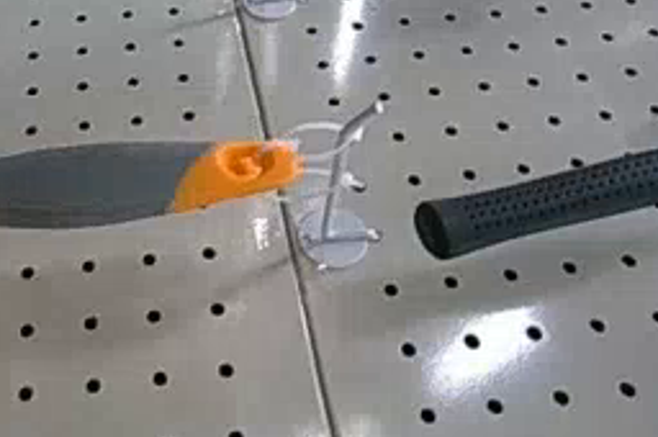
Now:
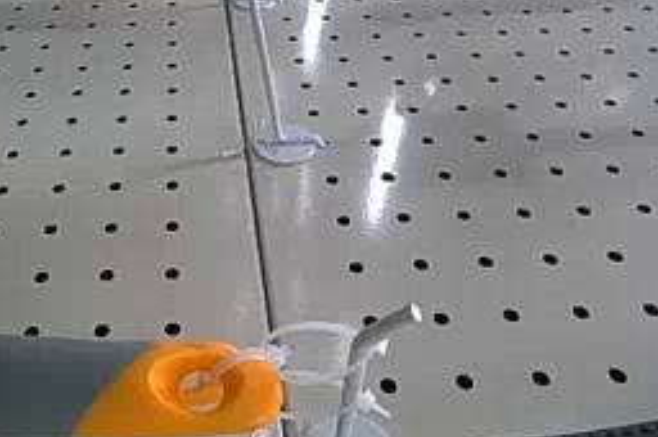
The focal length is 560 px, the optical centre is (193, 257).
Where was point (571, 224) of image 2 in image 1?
[503, 58]
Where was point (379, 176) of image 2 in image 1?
[349, 25]
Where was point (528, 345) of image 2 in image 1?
[461, 152]
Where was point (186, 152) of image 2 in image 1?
[186, 13]
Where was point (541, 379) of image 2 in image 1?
[469, 175]
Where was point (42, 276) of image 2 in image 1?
[84, 125]
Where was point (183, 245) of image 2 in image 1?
[195, 93]
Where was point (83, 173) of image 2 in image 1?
[100, 36]
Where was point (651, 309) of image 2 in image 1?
[553, 120]
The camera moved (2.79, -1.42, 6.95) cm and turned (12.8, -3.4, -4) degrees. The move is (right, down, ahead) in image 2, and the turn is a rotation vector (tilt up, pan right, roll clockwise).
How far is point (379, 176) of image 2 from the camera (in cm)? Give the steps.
Match in image 1: (349, 25)
Lens distortion: small
Without the rotation = (349, 25) rotated by (-12.8, 3.4, 4) degrees = (386, 170)
Shift in x = 386 - 379 = 7 px, too small to triangulate
Depth by eye ≈ 28.3 cm
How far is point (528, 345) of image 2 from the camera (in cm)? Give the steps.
Match in image 1: (461, 152)
Lens distortion: small
Without the rotation = (461, 152) rotated by (-12.8, 3.4, 4) degrees = (502, 297)
Shift in y = 297 - 345 = -48 px
Pixels from centre = 297 - 257 = 40 px
Depth = (focal length * move down - pixels from centre * move ahead) / shift = (560 * (-1.42) - 40 * 6.95) / (-48) = (-795.2 - 278) / (-48) = -1073.2 / (-48) = 22.4 cm
